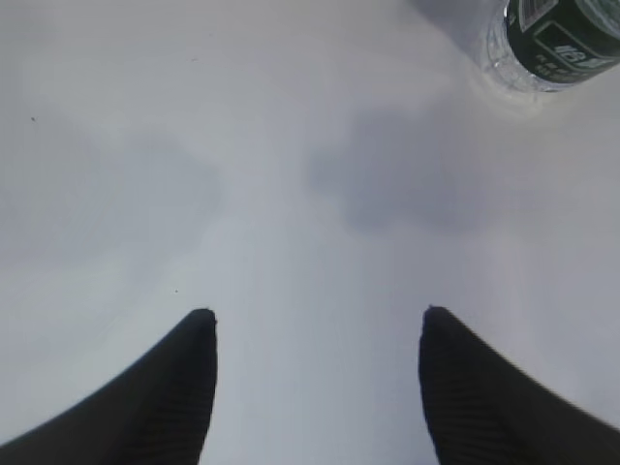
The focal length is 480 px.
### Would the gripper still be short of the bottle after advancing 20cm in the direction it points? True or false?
False.

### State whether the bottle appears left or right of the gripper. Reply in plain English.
Compared with the jaws, the bottle is off to the right.

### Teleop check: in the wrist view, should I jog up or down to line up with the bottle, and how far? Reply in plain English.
To line the gripper up with the bottle in its own frame, it must move 6.7cm up.

